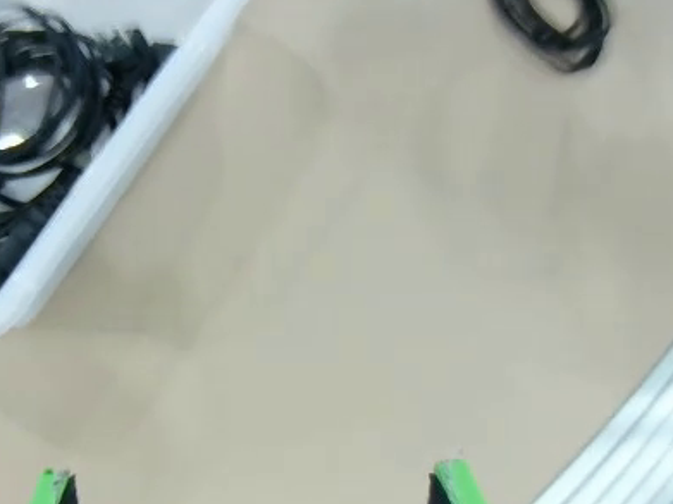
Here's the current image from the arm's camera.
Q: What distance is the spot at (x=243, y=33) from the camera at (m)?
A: 0.480
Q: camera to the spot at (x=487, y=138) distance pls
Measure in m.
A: 0.500
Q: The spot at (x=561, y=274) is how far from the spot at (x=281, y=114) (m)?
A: 0.255
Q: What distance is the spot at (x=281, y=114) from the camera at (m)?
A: 0.469
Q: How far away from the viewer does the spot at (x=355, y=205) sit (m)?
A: 0.463
